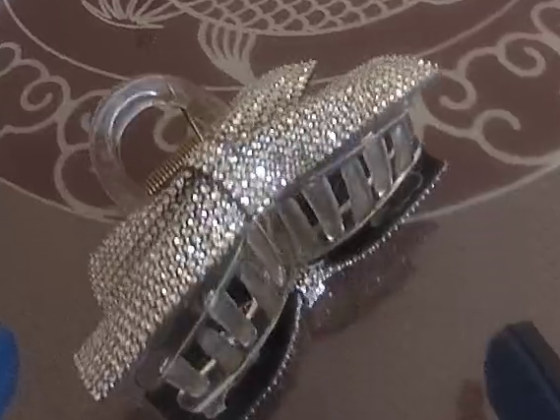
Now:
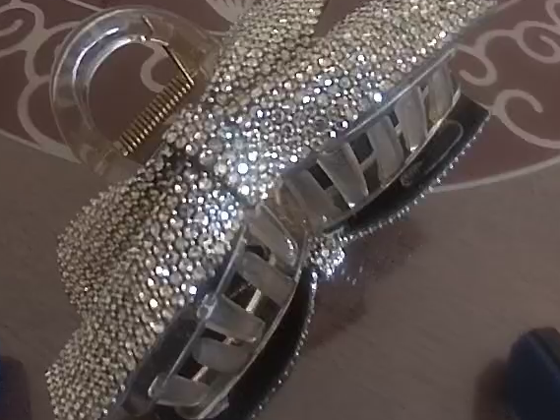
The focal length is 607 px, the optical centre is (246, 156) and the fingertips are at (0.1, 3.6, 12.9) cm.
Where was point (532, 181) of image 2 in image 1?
[506, 201]
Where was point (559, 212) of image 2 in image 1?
[532, 227]
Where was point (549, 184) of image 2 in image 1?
[522, 202]
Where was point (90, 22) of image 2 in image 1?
[111, 92]
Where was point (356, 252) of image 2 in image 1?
[336, 280]
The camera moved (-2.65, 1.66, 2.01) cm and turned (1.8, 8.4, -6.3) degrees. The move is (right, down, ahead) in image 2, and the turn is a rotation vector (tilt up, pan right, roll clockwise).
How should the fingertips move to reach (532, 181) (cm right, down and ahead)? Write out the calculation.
Match in image 1: (506, 201)
Lens distortion: significant, but it mostly cancels in the depth
Without the rotation = (506, 201) rotated by (-1.8, -8.4, 6.3) degrees = (400, 240)
Parallax in x = 400 - 532 = -132 px
Pixels from centre = 400 - 246 = 154 px
Depth = (focal length * move right - pixels from centre * move ahead) / parallax = (607 * (-2.65) - 154 * 2.01) / (-132) = (-1608.55 - 309.54) / (-132) = -1918.09 / (-132) = 14.5 cm
Right of the camera ~ 7.4 cm
Down from the camera ~ 0.6 cm
Offset = (right, down, depth) - fingertips = (7.4, 0.6, 14.5) - (0.1, 3.6, 12.9) = (7.3, -3.0, 1.6) cm
Between the fingers? no
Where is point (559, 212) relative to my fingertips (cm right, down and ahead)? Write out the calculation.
Match in image 1: (532, 227)
Lens distortion: significant, but it mostly cancels in the depth
Without the rotation = (532, 227) rotated by (-1.8, -8.4, 6.3) degrees = (421, 267)
Parallax in x = 421 - 559 = -138 px
Pixels from centre = 421 - 246 = 175 px
Depth = (focal length * move right - pixels from centre * move ahead) / parallax = (607 * (-2.65) - 175 * 2.01) / (-138) = (-1608.55 - 351.75) / (-138) = -1960.3 / (-138) = 14.2 cm
Right of the camera ~ 8.1 cm
Down from the camera ~ 1.5 cm
Offset = (right, down, depth) - fingertips = (8.1, 1.5, 14.2) - (0.1, 3.6, 12.9) = (8.0, -2.1, 1.3) cm
Between the fingers? no
